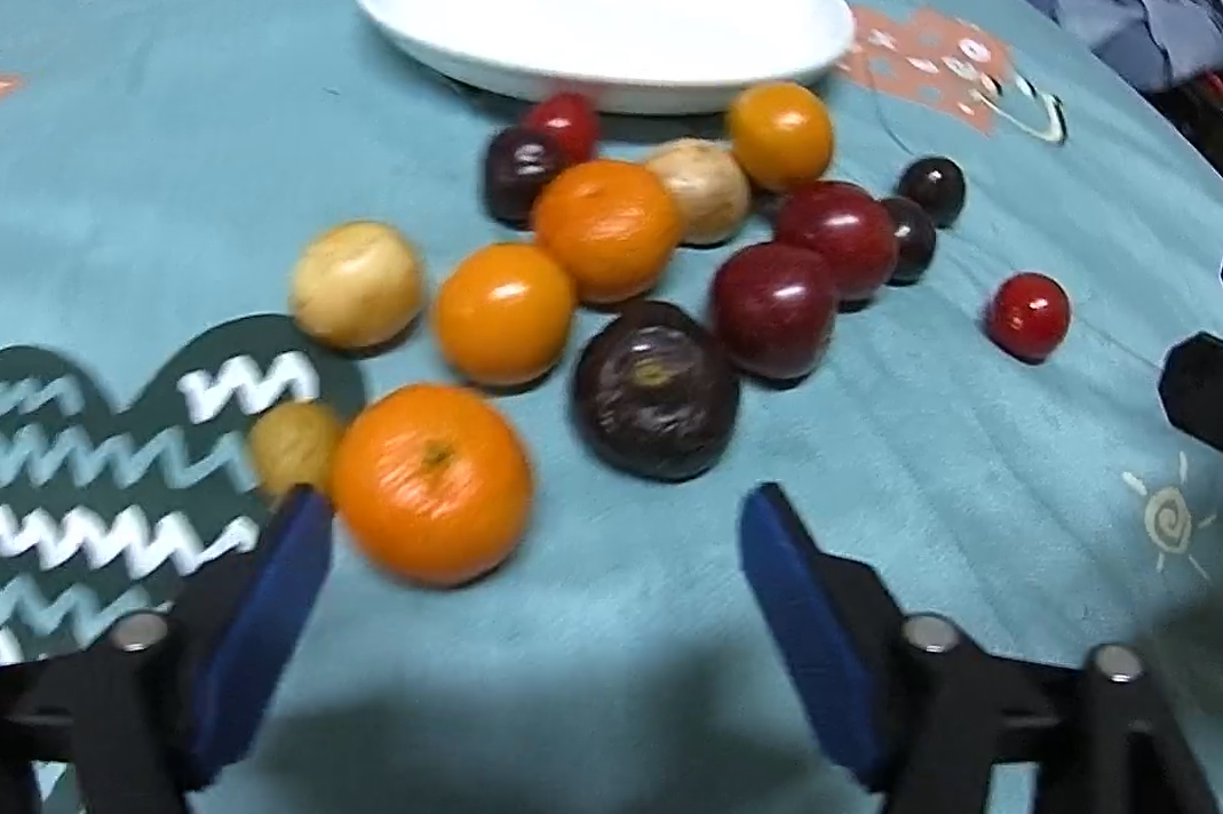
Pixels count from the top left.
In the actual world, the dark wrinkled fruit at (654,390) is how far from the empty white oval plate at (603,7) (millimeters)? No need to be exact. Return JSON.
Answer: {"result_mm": 265}
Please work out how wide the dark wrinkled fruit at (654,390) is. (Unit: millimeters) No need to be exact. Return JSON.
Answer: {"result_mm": 46}
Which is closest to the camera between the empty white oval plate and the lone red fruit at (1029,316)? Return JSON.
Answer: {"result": "lone red fruit"}
